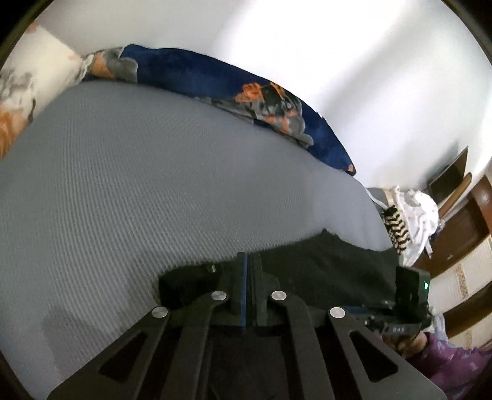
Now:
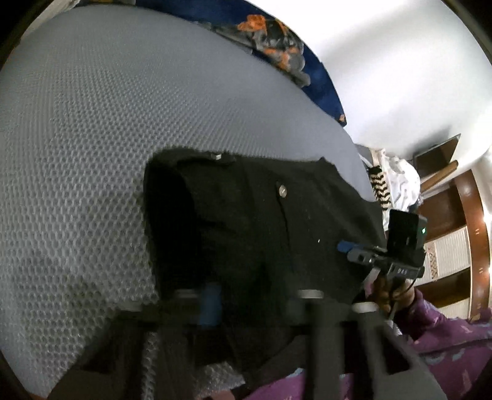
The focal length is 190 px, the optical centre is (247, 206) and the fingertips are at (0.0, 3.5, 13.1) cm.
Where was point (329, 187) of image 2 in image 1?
[330, 258]
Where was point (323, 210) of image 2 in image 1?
[323, 285]
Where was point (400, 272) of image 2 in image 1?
[397, 330]
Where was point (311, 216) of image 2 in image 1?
[309, 298]
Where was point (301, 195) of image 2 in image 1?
[297, 280]
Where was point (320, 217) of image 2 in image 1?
[319, 293]
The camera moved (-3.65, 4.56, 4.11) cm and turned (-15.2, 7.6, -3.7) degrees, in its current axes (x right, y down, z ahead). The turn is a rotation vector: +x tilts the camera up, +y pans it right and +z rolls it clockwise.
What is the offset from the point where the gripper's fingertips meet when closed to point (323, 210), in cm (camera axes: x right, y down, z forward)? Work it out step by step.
In image 1: (323, 285)
Lens distortion: too large to triangulate
Estimated depth ≈ 26.7 cm
Right of the camera ≈ 11.3 cm
Down from the camera ≈ 0.6 cm
Offset = (right, down, depth) − fingertips = (11.3, 0.6, 26.7) − (0.0, 3.5, 13.1) = (11.3, -2.9, 13.6) cm
Is that point where the fingertips would close? no
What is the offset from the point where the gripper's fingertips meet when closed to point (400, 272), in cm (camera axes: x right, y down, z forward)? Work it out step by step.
In image 1: (397, 330)
Lens distortion: too large to triangulate
Estimated depth ≈ 21.1 cm
Right of the camera ≈ 24.1 cm
Down from the camera ≈ 10.3 cm
Offset = (right, down, depth) − fingertips = (24.1, 10.3, 21.1) − (0.0, 3.5, 13.1) = (24.1, 6.8, 8.0) cm
Is that point where the fingertips would close? no
